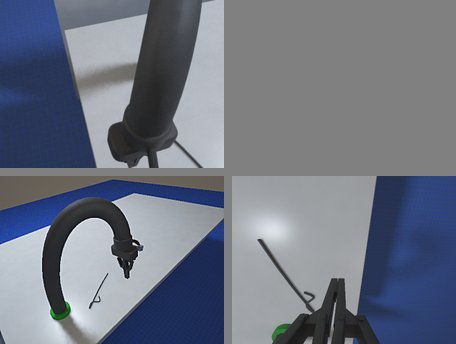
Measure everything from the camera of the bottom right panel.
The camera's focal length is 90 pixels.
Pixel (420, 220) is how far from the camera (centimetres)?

79.0 centimetres

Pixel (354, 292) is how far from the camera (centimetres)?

27.1 centimetres

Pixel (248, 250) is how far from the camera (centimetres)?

21.4 centimetres

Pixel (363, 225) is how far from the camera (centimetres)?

20.9 centimetres

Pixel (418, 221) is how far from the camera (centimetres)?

79.1 centimetres

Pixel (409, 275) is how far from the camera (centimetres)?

97.4 centimetres

